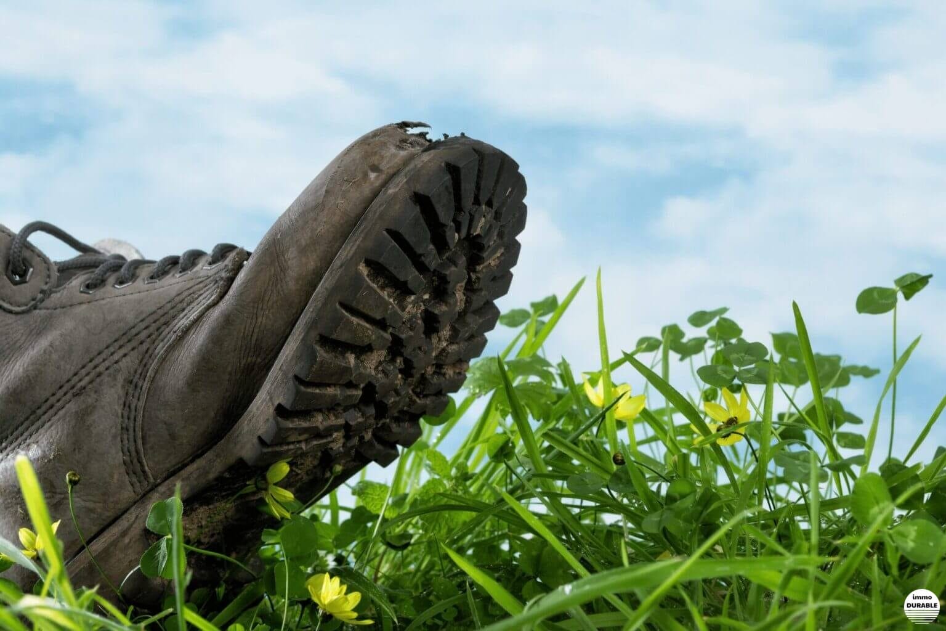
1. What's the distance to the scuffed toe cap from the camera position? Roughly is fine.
0.46 m
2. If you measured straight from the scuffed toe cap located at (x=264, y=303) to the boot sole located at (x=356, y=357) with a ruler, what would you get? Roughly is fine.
0.04 m
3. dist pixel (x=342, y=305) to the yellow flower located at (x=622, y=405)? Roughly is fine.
0.11 m
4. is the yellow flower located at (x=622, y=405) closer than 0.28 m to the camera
No
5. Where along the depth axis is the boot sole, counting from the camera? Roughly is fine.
0.44 m
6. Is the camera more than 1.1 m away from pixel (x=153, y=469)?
No
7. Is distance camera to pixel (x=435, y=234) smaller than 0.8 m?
Yes
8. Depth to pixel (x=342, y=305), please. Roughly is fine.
0.44 m
